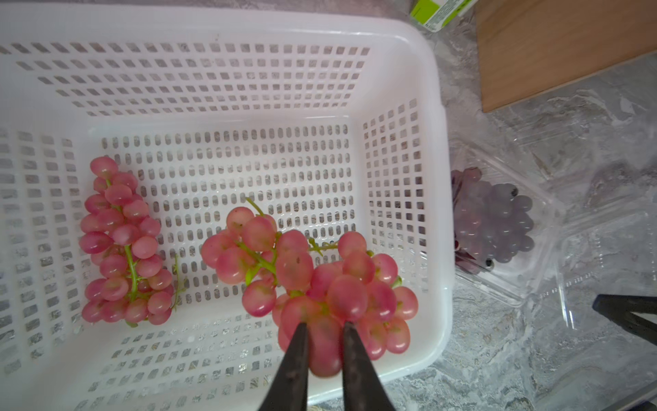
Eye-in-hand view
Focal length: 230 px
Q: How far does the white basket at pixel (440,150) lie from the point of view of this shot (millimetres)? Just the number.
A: 186
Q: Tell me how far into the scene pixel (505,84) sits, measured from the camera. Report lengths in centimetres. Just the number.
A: 28.0
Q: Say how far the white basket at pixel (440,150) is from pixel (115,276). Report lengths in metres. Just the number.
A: 0.295
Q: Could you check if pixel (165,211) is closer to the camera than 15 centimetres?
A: No.
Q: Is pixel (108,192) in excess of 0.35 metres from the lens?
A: No.
